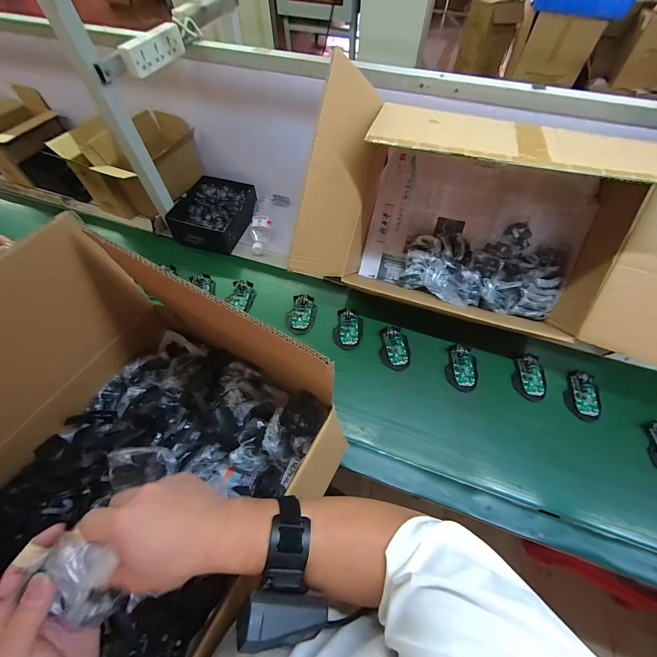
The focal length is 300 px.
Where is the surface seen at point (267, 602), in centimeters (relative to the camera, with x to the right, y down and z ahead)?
(-4.9, 21.9, 23.6)

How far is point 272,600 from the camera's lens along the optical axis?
0.240 metres

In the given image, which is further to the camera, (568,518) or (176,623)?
(568,518)

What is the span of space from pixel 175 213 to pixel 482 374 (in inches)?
37.01

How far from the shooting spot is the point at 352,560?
0.266 m

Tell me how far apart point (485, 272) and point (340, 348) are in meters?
0.427

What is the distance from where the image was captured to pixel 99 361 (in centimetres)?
46.8

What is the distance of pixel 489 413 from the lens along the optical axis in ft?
2.145

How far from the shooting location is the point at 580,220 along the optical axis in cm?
69.3

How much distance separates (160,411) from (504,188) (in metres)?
0.868

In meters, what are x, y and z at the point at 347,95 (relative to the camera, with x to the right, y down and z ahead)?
(0.031, -0.374, 0.473)

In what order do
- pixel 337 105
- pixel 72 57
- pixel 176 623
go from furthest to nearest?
pixel 72 57 → pixel 337 105 → pixel 176 623

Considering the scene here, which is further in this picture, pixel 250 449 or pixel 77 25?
pixel 77 25

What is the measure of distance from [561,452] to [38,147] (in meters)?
1.715

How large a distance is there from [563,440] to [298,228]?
2.317 feet

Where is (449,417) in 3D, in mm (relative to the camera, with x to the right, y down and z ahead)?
(265, 194, 646)

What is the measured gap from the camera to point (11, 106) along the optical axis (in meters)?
0.949

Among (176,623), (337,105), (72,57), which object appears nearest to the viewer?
(176,623)

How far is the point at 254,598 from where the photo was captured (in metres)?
0.235

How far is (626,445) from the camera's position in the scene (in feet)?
2.034

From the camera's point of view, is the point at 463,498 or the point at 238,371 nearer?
the point at 238,371

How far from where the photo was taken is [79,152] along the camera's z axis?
84.4 cm

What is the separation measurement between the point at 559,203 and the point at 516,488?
655 millimetres
